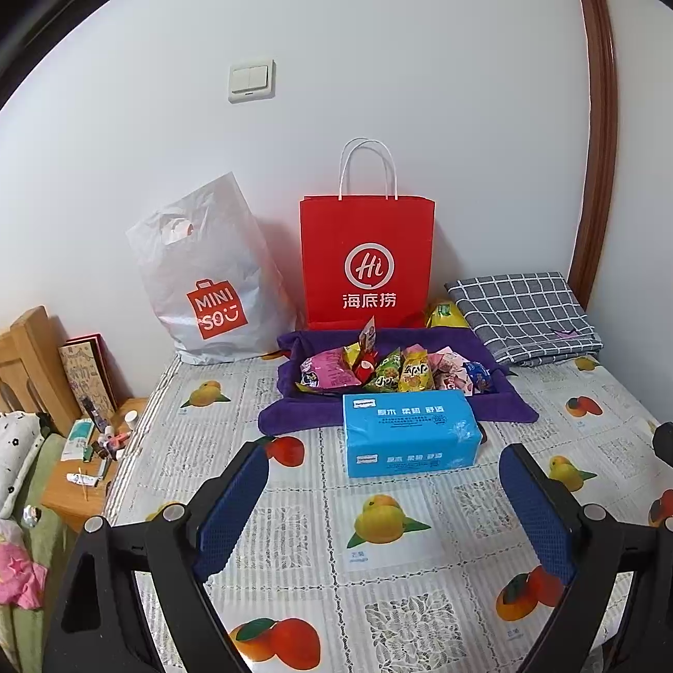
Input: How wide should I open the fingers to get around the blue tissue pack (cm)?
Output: Around 9.7 cm, I'd say.
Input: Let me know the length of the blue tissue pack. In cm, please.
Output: It comes to about 15.0 cm.
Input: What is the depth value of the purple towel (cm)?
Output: Roughly 39.7 cm.
